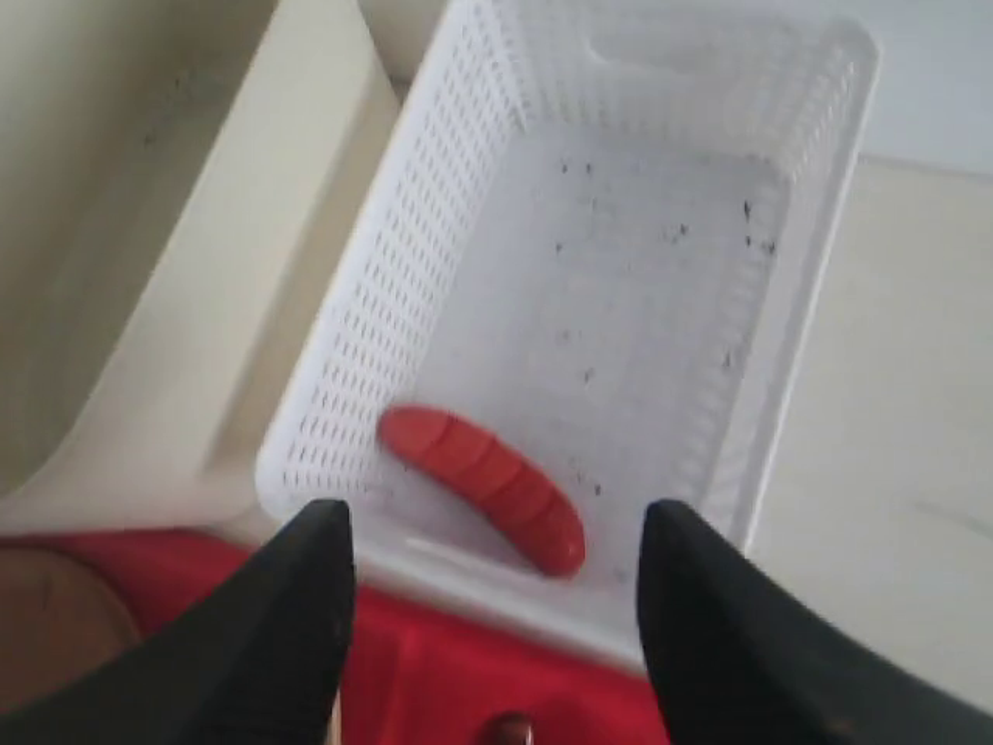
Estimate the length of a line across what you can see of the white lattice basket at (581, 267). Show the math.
Actual size ≈ 14.2 cm
Edge pixels: (362, 217), (793, 362)
Apparent size = √((793 − 362)² + (362 − 217)²) = 455 px
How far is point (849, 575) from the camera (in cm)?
27.7
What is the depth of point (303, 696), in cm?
9.3
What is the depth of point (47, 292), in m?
0.366
